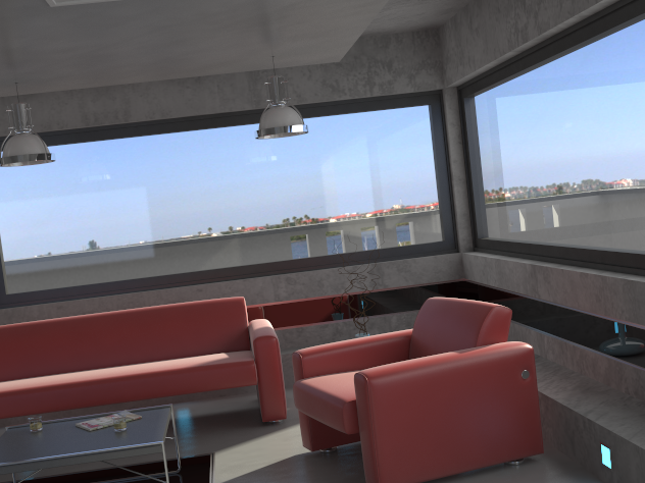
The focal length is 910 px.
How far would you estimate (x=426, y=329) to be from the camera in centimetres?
563

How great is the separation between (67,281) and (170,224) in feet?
3.45

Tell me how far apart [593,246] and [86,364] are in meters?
3.91

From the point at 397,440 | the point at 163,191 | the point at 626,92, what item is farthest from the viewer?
the point at 163,191

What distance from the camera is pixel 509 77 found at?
22.9 ft

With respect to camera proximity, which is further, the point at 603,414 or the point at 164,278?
the point at 164,278

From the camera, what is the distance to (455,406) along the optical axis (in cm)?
481

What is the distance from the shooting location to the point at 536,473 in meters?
4.83

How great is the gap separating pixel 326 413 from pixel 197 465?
1.20 meters

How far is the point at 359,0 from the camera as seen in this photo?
5.00 meters

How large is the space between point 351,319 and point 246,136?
191cm

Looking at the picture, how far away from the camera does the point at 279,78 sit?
6.45 metres

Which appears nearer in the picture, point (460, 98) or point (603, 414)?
point (603, 414)

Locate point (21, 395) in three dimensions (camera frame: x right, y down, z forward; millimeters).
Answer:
(-2096, 1078, 6229)

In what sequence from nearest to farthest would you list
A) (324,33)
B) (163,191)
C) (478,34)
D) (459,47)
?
1. (324,33)
2. (478,34)
3. (459,47)
4. (163,191)

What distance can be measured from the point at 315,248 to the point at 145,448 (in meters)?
3.92

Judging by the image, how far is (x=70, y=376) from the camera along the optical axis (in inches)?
258

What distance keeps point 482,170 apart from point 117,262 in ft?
11.0

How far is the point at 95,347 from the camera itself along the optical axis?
7.09 meters

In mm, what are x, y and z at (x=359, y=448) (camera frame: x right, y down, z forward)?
(235, 1311, 5674)

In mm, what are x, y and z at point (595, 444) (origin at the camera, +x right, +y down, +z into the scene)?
(1400, 1045, 4639)

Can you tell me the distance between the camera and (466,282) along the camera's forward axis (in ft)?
27.0
